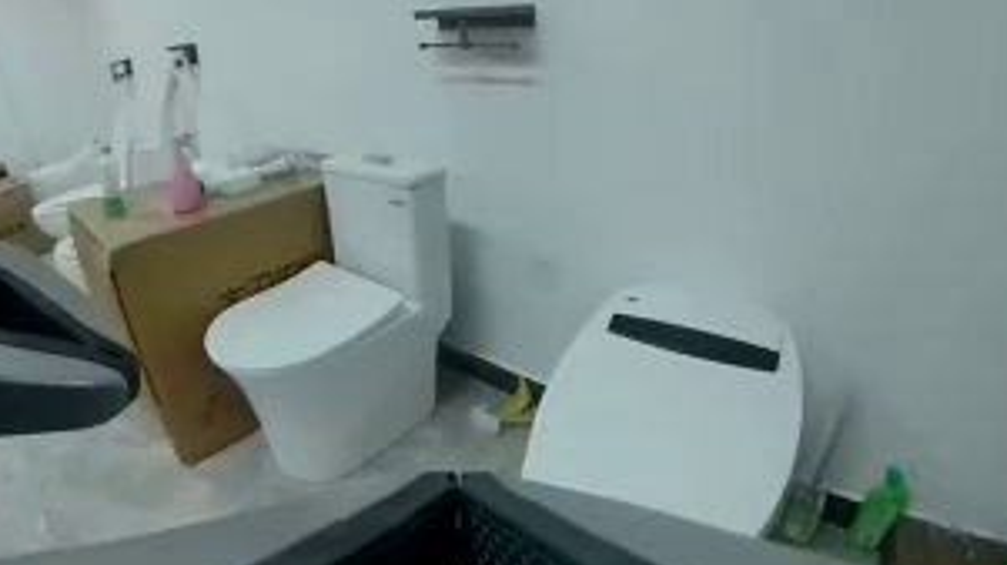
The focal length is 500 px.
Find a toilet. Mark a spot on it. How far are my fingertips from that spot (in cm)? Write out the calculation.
Where the fingertips would meet: pixel (427, 457), depth: about 10.7 cm
Toilet: pixel (329, 356), depth: about 106.1 cm
Ahead = object depth - fingertip depth = 106.1 - 10.7 = 95.4 cm
Right of the fingertips: about -27.5 cm
Down from the fingertips: about 24.4 cm
Distance = sqrt(ahead^2 + right^2 + down^2) = sqrt(95.4^2 + (-27.5)^2 + 24.4^2) = 102.2 cm
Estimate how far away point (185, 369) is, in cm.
118.6
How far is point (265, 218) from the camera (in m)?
1.31
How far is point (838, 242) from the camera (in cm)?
82.1
